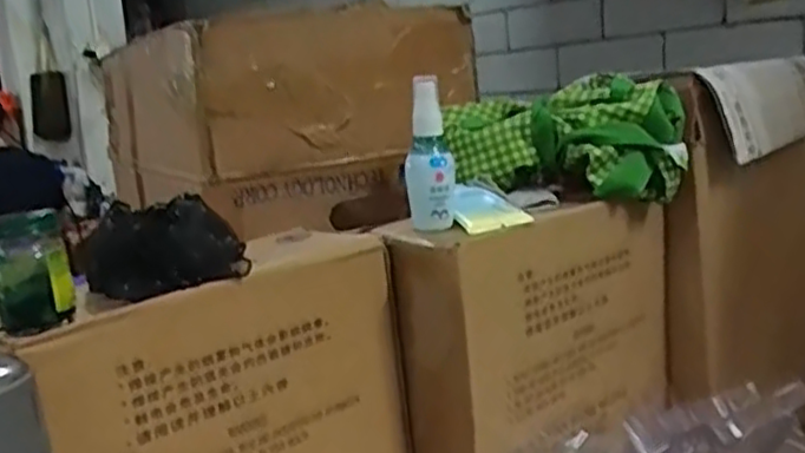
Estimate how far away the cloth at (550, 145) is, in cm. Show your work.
Opposite edges: (443, 131), (683, 141)
Actual span ≈ 22.2 cm
Apparent span = sqrt((683 - 443)^2 + (141 - 131)^2) = 240 px
Focal length ≈ 820 px
Distance = focal length * actual span / apparent span = 820 * 22.2 / 240 = 75.8 cm
